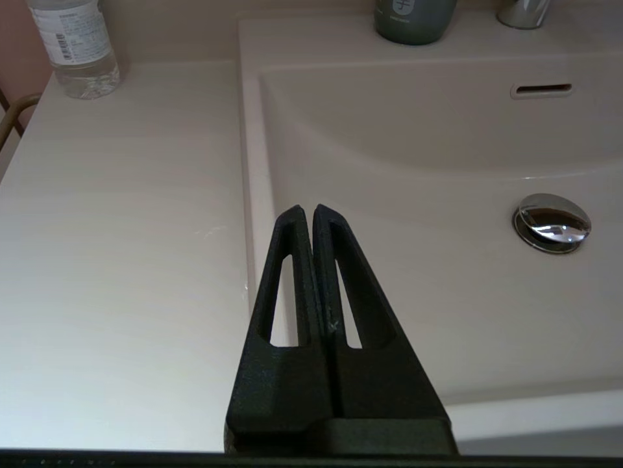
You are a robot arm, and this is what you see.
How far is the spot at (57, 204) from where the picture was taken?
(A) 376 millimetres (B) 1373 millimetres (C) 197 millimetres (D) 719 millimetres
(A) 376 millimetres
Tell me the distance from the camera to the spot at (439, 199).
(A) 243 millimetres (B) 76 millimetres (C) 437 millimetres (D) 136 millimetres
(C) 437 millimetres
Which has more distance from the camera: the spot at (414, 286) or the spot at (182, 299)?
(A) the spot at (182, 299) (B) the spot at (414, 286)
(B) the spot at (414, 286)
